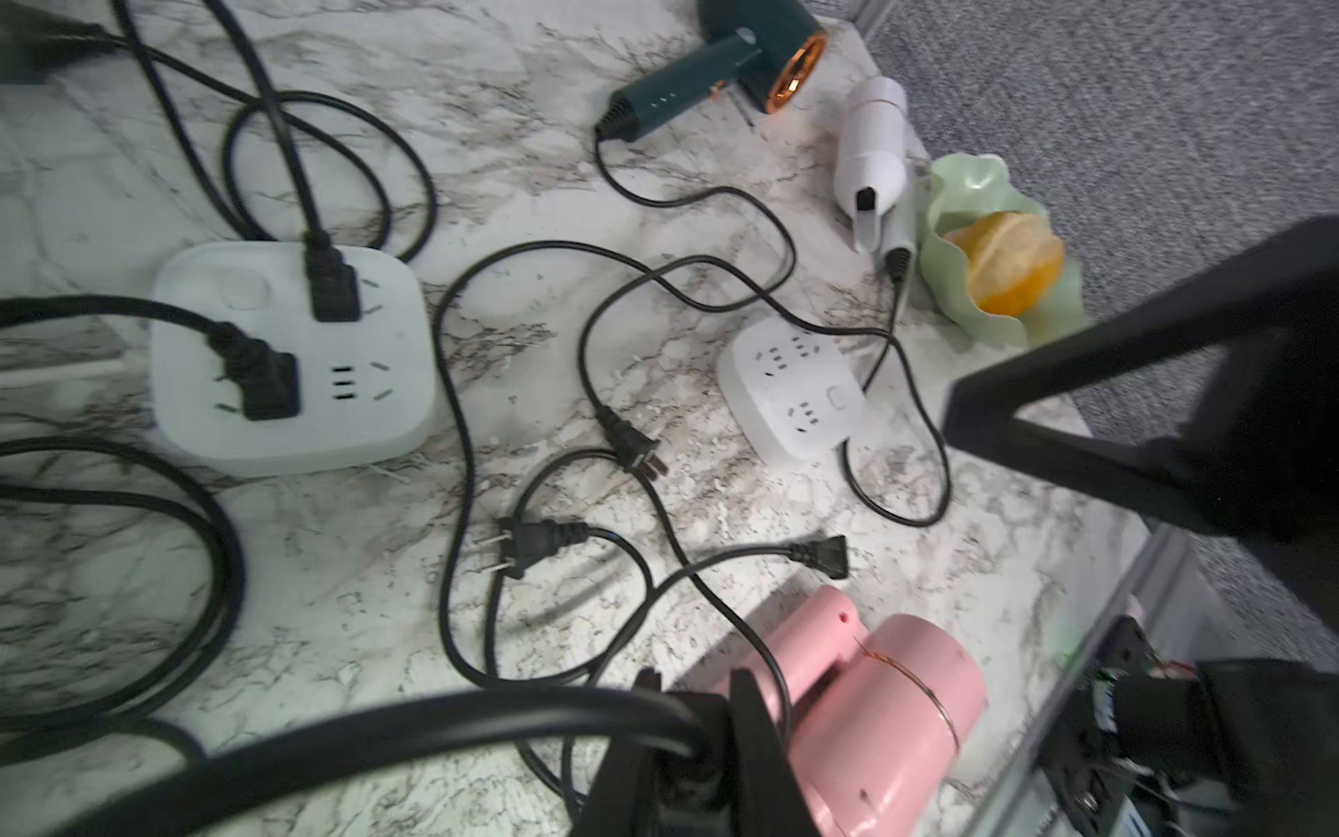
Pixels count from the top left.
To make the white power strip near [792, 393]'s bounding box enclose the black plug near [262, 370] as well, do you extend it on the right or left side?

left

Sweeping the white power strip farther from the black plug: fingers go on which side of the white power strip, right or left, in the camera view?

left

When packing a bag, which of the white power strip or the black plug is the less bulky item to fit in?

the black plug

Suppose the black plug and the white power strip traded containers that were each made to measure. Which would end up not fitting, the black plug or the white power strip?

the white power strip

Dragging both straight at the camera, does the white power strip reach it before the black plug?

no

